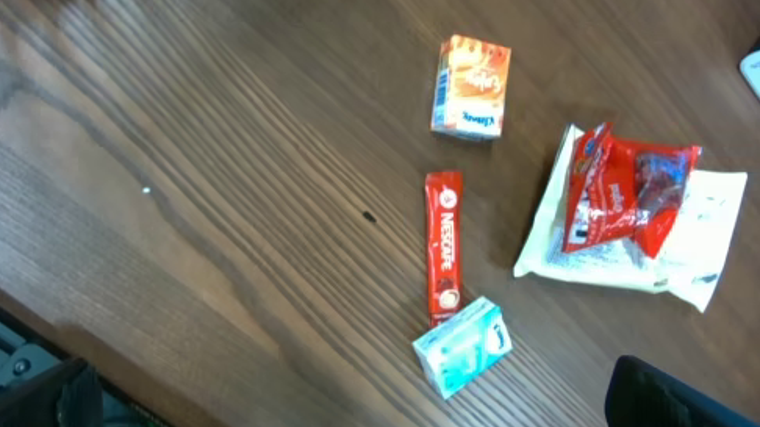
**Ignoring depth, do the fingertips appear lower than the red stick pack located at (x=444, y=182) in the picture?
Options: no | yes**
yes

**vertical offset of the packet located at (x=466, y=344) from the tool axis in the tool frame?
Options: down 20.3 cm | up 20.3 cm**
down 20.3 cm

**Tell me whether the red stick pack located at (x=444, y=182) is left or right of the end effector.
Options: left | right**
right

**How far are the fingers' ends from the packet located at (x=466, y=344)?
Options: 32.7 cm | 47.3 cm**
32.7 cm

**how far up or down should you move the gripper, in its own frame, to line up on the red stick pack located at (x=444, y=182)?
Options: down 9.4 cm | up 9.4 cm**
down 9.4 cm

